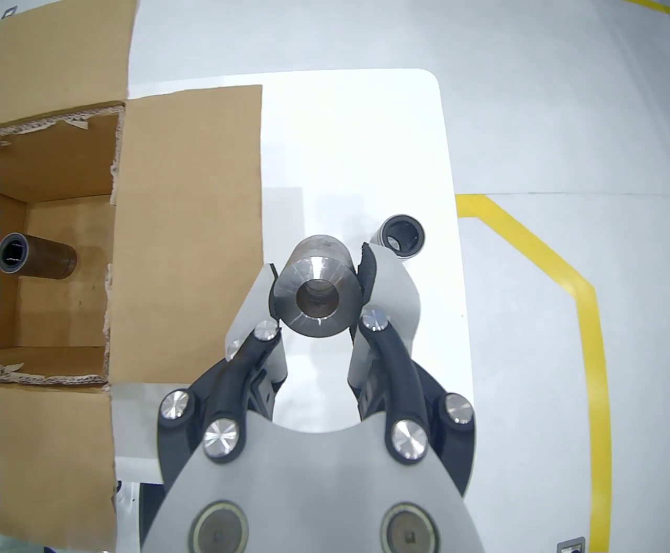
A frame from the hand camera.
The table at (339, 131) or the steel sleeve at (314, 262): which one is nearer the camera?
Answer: The steel sleeve.
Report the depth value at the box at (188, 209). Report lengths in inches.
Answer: Approximately 7.2 in.
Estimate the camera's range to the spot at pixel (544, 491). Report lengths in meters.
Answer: Approximately 0.770 m.
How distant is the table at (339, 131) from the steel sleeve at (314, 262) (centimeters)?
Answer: Approximately 33.8 cm.
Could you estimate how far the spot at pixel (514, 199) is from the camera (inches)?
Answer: Approximately 38.3 in.
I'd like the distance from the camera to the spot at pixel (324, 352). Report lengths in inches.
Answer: Approximately 12.9 in.
